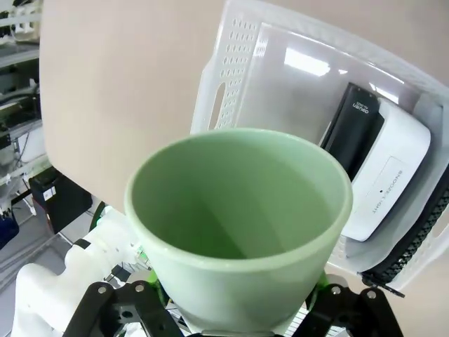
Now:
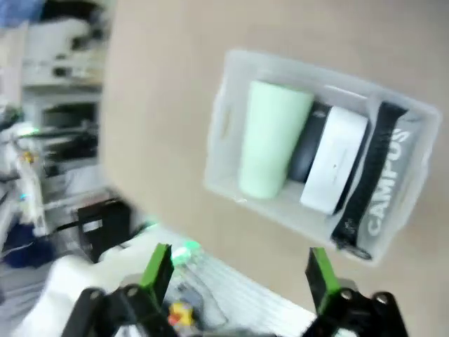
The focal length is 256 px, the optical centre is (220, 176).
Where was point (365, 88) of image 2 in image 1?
[420, 77]
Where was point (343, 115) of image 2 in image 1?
[403, 123]
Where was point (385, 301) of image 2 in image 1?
on the gripper
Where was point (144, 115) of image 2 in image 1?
[80, 90]
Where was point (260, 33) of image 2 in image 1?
out of view
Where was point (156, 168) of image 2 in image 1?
[103, 156]
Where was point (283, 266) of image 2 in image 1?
hidden
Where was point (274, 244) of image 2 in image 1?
hidden
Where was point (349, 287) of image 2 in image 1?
on the gripper
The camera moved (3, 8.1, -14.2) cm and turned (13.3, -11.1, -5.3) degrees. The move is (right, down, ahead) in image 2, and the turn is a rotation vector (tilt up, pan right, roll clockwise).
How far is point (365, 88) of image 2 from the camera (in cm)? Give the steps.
Same point in image 1: (420, 77)
Lens distortion: too large to triangulate
Depth ≈ 28.8 cm
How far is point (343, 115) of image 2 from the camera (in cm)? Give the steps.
Same point in image 1: (403, 123)
Lens distortion: too large to triangulate
Depth ≈ 27.9 cm
